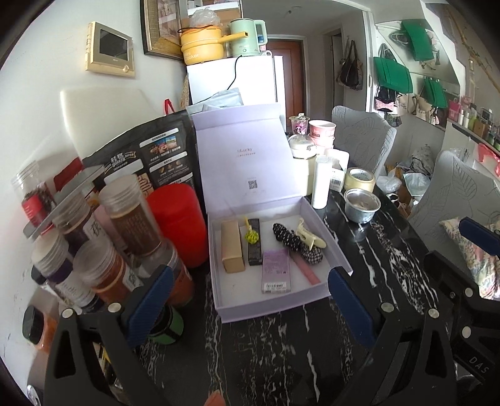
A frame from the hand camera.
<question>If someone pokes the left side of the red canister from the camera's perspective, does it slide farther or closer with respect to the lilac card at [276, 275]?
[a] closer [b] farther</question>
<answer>a</answer>
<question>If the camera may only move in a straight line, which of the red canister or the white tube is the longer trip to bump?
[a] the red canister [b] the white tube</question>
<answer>b</answer>
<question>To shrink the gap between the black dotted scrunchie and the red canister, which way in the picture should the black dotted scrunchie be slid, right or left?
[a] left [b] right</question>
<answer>a</answer>
